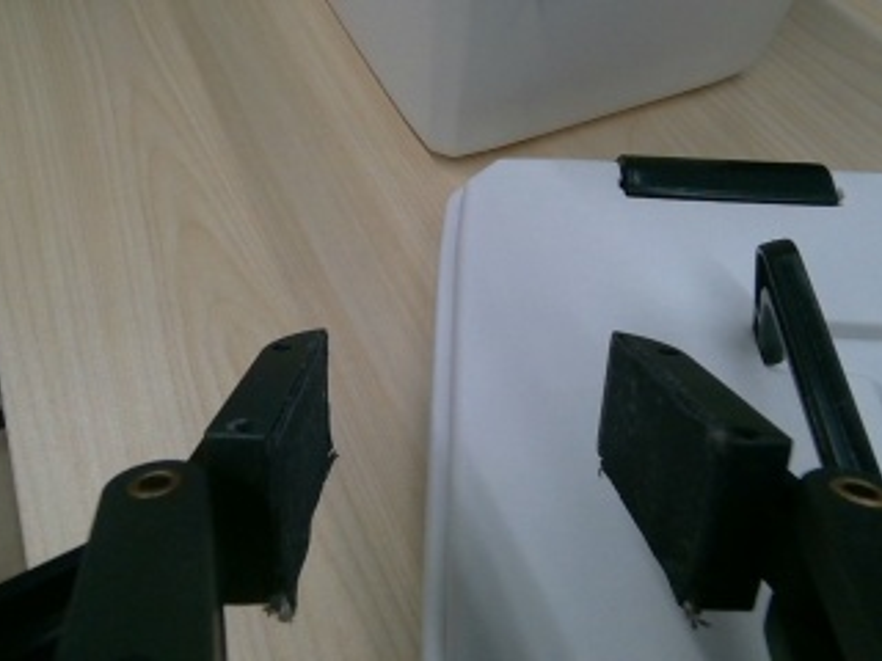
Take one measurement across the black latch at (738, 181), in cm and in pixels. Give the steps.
Real span ~ 6.8 cm
Opposite edges: (620, 176), (832, 185)
Span in the image = sqrt((832 - 620)**2 + (185 - 176)**2) = 212 px
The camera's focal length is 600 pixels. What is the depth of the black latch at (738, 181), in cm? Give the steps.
Depth = focal length * real span / span in the image = 600 * 6.8 / 212 = 19.2 cm
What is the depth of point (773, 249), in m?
0.113
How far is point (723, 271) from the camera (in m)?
0.174
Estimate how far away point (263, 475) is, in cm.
7.3
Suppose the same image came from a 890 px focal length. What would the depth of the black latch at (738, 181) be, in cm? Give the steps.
Depth = focal length * real span / span in the image = 890 * 6.8 / 212 = 28.5 cm
